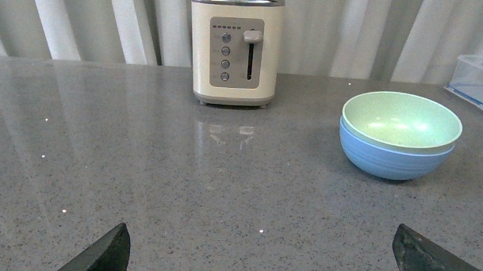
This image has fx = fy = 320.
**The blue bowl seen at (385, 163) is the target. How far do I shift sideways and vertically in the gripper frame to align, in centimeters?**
17.3cm right; 10.9cm down

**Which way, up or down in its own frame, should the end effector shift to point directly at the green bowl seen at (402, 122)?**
down

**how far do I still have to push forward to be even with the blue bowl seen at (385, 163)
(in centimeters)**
around 24.3cm

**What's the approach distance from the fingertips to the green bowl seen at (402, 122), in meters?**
around 0.339m

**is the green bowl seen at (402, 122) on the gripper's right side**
yes

